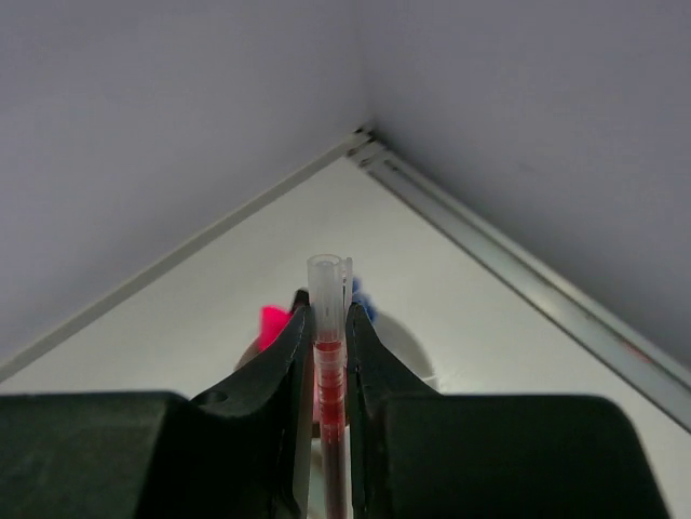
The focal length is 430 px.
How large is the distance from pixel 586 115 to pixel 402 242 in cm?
20.8

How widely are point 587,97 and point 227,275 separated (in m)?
0.378

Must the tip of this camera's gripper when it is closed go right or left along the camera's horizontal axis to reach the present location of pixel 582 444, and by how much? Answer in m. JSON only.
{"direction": "right", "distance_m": 0.023}

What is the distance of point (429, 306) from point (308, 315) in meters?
0.286

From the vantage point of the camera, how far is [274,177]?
561mm

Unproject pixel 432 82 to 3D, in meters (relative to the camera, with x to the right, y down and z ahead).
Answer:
(0.086, -0.182, 0.431)

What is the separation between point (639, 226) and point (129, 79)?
17.82 inches

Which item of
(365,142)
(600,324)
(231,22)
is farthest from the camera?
(365,142)

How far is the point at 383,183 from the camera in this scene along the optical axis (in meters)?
0.528

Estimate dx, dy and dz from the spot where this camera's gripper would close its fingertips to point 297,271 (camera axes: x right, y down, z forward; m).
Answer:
(-0.049, -0.009, 0.313)

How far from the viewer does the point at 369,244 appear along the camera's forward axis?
0.464 metres

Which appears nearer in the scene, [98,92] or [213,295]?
[98,92]

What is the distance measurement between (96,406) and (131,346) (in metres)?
0.471

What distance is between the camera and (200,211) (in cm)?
52.4

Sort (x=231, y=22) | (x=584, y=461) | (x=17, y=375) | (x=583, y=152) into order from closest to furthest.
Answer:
1. (x=584, y=461)
2. (x=583, y=152)
3. (x=231, y=22)
4. (x=17, y=375)

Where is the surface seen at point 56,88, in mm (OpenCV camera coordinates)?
(-250, -150, 363)

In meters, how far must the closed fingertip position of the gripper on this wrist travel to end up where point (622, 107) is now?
0.258

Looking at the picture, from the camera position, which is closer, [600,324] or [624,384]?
[624,384]

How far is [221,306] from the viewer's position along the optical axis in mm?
456

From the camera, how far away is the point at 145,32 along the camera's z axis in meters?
0.376

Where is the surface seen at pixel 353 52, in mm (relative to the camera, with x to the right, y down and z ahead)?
(7, -252, 510)

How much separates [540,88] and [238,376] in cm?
33.0

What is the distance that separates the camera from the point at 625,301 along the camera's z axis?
0.378m

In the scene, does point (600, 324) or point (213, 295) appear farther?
point (213, 295)

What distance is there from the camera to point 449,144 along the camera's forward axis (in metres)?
0.467

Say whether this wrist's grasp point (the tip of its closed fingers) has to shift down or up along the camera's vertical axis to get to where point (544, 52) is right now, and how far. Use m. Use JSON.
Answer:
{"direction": "up", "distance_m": 0.169}

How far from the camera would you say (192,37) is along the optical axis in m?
0.400
